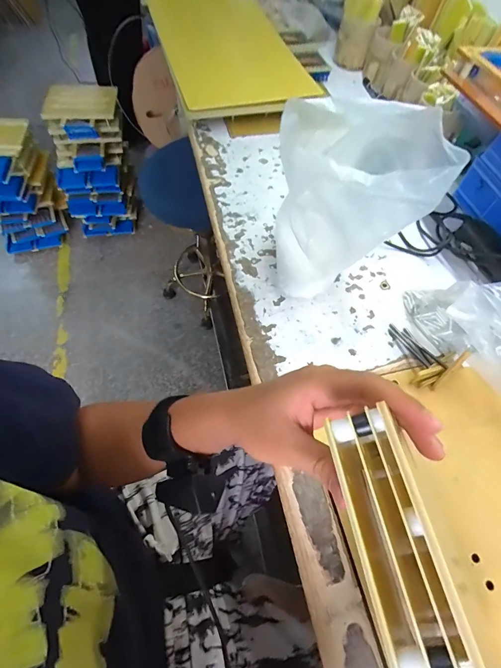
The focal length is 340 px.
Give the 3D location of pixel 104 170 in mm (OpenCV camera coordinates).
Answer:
(-581, -650, 1331)

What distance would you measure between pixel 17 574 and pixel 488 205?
2.537 ft

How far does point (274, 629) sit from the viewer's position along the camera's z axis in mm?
461

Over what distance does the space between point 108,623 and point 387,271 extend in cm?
56.5

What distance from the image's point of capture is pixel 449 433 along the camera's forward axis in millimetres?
437

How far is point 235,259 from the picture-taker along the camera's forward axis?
55.2 centimetres

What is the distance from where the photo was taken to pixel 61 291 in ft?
4.637

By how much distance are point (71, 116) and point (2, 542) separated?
1.501m

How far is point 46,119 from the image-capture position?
121.3 centimetres

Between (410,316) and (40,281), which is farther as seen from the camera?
(40,281)

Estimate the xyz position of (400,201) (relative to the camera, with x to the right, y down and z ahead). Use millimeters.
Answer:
(163, -145, 365)

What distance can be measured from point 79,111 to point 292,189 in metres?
1.191

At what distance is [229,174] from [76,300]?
101.7 cm

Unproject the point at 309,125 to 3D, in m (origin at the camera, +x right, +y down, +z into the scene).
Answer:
(0.069, -0.243, 0.391)

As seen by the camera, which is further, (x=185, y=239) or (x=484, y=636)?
(x=185, y=239)

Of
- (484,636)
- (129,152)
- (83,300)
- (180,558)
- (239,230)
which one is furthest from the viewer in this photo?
(129,152)

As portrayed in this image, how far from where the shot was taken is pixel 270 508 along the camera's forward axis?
910 millimetres

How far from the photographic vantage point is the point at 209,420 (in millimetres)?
254

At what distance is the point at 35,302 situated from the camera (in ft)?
4.645

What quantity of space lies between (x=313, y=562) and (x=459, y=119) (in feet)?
2.637

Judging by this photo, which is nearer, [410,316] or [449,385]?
[449,385]

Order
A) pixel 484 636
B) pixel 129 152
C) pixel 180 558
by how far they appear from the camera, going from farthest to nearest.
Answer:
pixel 129 152 > pixel 180 558 > pixel 484 636

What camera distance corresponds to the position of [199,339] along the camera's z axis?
1.366 m
